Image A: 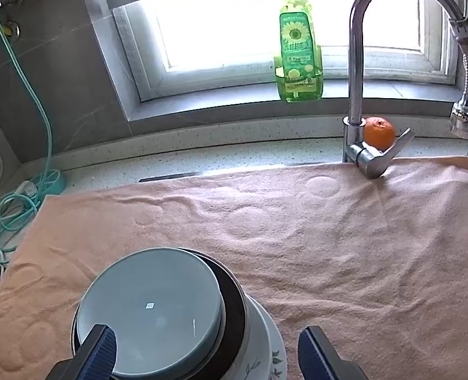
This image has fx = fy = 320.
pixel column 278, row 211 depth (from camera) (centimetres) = 44
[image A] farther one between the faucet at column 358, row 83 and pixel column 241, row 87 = pixel column 241, row 87
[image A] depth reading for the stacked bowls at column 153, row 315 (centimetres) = 21
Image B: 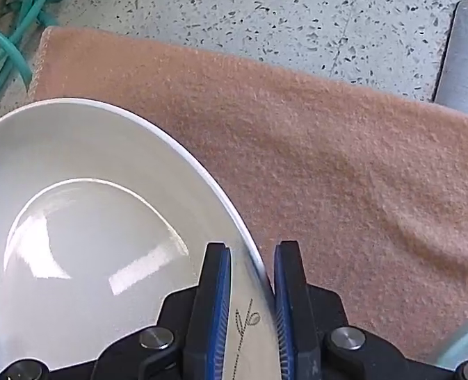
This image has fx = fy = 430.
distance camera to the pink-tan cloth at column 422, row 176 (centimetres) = 14
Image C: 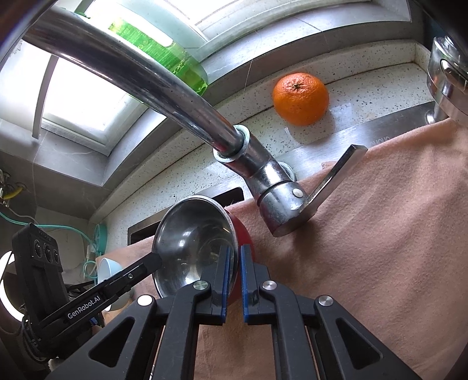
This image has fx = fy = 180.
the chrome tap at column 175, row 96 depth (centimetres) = 8
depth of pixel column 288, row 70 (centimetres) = 19
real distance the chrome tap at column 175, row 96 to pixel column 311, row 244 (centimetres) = 15
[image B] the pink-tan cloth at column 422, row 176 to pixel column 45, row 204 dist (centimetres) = 16
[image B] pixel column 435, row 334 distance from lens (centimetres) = 13
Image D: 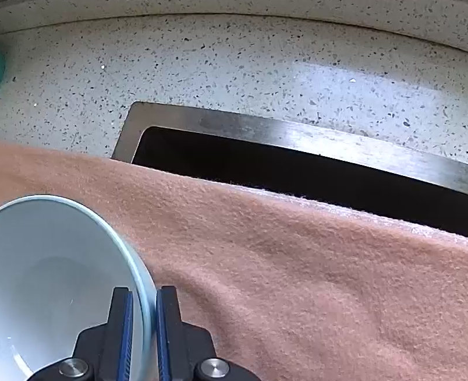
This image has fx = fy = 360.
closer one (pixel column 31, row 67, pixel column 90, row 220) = pixel column 90, row 220
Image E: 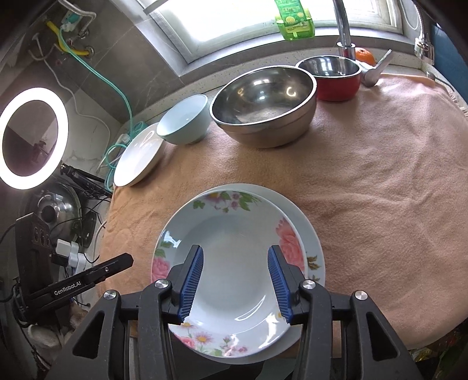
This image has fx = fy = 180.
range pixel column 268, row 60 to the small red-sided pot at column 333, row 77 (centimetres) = 28
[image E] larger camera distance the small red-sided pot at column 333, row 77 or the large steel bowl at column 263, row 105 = large steel bowl
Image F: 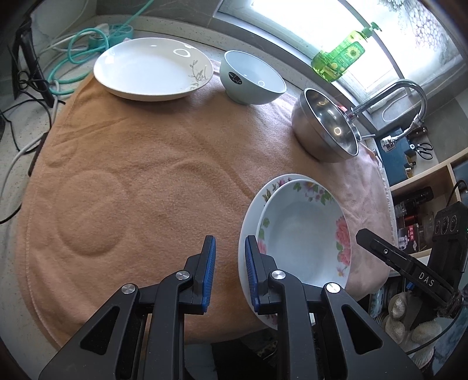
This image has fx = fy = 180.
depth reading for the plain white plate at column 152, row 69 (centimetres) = 21
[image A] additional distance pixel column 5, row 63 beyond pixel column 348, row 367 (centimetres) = 48
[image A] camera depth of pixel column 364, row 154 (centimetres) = 46
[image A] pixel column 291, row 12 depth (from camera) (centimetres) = 49
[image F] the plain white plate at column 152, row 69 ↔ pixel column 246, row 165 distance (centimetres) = 21
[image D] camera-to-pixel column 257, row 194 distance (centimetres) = 19
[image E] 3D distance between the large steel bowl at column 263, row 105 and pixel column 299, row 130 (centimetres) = 8
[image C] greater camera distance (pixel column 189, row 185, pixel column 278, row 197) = pixel column 189, row 185
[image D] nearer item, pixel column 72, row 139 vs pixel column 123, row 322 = pixel column 123, row 322
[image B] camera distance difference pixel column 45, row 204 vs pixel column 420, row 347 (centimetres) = 5
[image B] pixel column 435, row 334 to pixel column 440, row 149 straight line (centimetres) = 6
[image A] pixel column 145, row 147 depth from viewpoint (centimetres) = 69
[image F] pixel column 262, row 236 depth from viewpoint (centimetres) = 17
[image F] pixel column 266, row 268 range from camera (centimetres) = 9
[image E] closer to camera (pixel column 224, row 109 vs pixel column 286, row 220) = pixel column 286, row 220
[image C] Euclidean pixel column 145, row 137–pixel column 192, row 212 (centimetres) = 21
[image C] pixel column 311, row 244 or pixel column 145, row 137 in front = pixel column 311, row 244
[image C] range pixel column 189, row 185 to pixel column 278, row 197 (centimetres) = 21
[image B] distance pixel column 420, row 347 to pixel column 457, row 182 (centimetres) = 6
